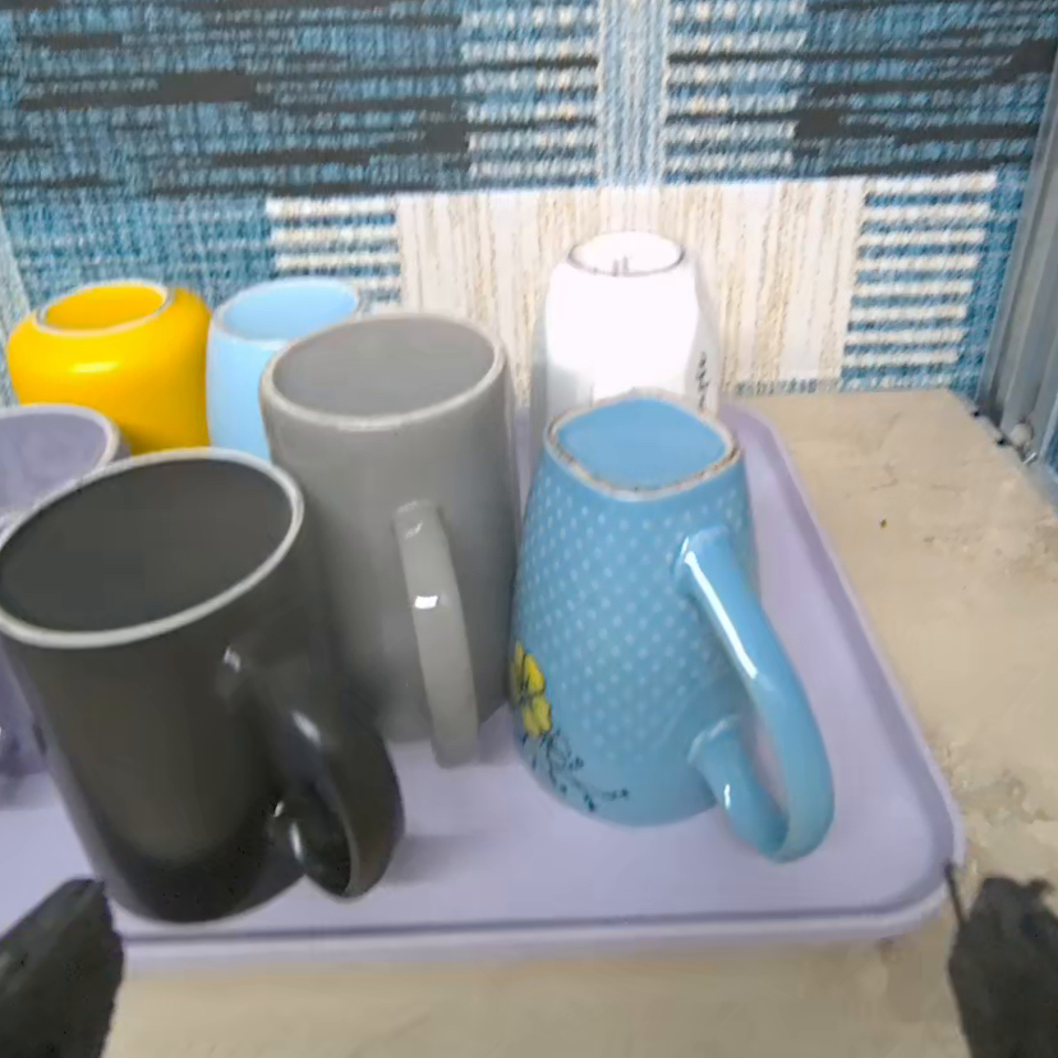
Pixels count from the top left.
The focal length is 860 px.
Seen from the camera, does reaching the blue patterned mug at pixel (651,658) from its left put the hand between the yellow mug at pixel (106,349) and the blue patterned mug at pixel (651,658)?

yes

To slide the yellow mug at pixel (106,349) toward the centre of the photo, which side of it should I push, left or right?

left

